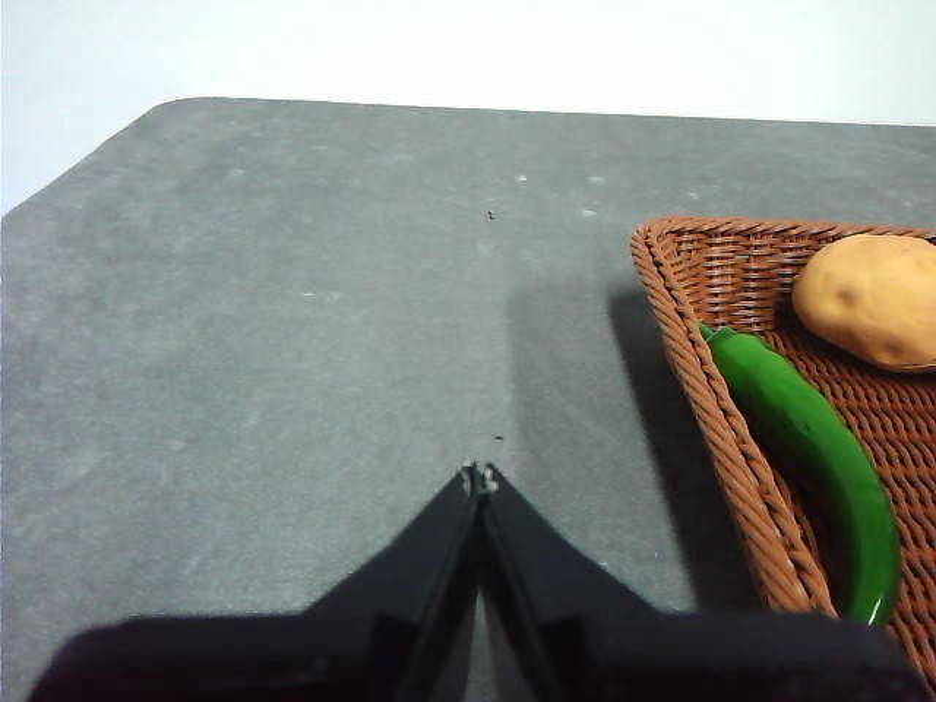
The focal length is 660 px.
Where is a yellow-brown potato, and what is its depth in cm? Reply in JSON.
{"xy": [872, 297], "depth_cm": 30.7}
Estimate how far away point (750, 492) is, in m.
0.21
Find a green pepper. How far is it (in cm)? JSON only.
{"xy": [819, 454], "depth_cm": 25.3}
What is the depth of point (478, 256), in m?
0.45
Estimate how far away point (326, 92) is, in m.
0.71
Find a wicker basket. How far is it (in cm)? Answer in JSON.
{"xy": [688, 315], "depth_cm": 28.1}
